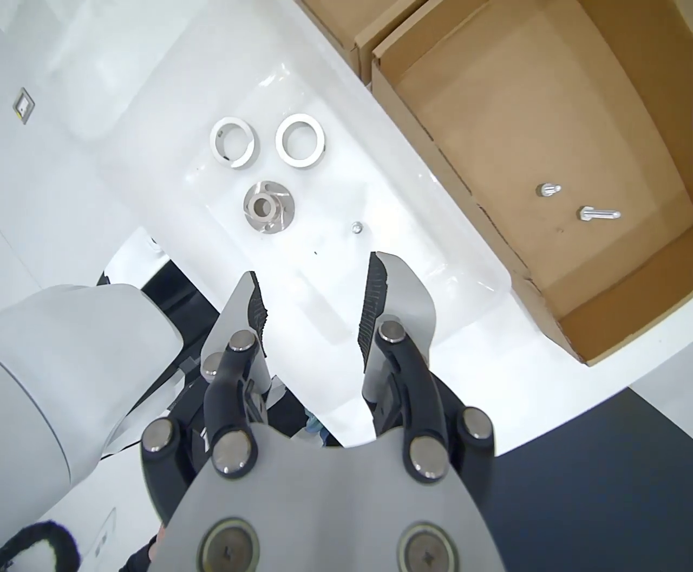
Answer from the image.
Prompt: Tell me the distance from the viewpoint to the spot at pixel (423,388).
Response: 2.8 in from the camera.

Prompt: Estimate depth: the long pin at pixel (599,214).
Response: Depth: 9.1 in.

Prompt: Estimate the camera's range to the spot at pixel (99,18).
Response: The camera is 10.4 in from the spot at pixel (99,18).

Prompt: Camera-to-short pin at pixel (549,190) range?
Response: Looks like 9.2 in.

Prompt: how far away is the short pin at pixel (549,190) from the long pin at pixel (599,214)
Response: 2.3 in or so.

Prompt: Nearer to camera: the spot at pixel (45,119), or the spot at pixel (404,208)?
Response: The nearer one is the spot at pixel (404,208).

